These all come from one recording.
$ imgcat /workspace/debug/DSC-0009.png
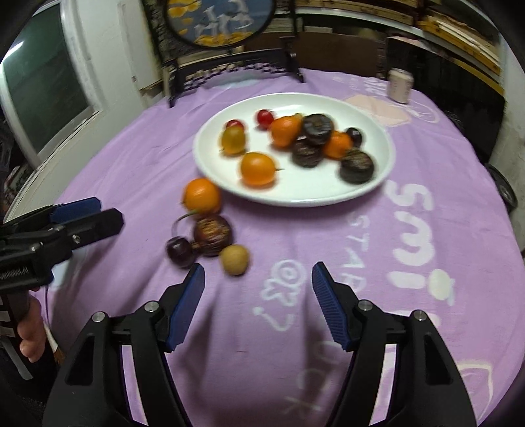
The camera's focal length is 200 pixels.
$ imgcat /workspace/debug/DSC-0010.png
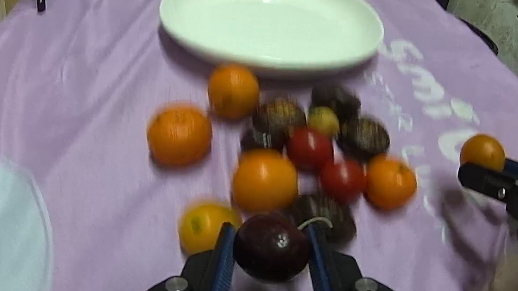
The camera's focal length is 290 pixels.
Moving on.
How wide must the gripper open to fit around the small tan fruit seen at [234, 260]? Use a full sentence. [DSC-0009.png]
The width across the small tan fruit seen at [234, 260] works out to 2.4 cm.

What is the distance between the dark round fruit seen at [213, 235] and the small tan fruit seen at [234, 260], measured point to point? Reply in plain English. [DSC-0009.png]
Straight-line distance, the dark round fruit seen at [213, 235] to the small tan fruit seen at [234, 260]: 3.1 cm.

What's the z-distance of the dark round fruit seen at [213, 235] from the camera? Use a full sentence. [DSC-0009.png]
The depth at the dark round fruit seen at [213, 235] is 16.9 cm.

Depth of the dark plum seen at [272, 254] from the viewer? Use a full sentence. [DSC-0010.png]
Along the camera's viewing axis, the dark plum seen at [272, 254] is 10.2 cm out.

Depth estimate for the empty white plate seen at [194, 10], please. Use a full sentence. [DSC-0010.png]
The depth of the empty white plate seen at [194, 10] is 31.8 cm.

